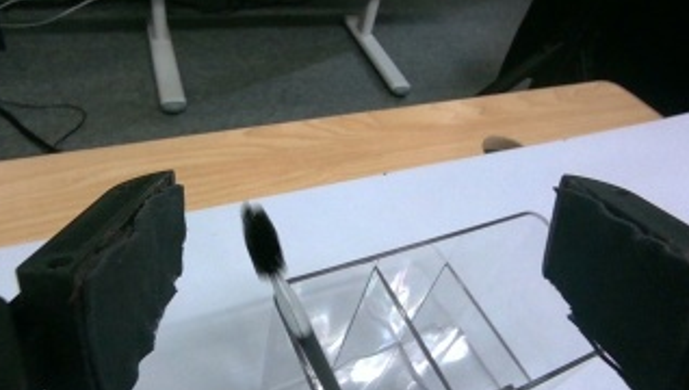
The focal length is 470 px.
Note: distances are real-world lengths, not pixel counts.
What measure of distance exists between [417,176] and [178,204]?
290 mm

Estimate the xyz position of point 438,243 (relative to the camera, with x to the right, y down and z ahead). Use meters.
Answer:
(0.039, 0.020, 0.197)

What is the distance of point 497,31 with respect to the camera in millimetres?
2083

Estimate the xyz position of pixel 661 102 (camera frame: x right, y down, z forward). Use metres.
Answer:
(0.812, -0.237, 1.235)

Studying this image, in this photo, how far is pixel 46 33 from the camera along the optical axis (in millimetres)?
1473

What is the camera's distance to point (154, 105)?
1.344m

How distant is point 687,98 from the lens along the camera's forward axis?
117.6 centimetres

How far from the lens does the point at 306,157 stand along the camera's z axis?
0.393m

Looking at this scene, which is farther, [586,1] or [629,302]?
[586,1]

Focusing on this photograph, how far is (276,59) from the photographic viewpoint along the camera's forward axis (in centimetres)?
161.8

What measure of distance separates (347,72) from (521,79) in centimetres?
56.5

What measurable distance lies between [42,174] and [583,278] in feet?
1.149

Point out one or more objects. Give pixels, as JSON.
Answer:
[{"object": "brush", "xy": [280, 282]}]

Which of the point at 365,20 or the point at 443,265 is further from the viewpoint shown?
the point at 365,20

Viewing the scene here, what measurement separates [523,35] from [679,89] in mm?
440

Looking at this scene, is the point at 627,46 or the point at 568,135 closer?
the point at 568,135

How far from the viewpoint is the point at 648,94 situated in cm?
126.2

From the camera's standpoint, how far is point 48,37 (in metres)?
1.458
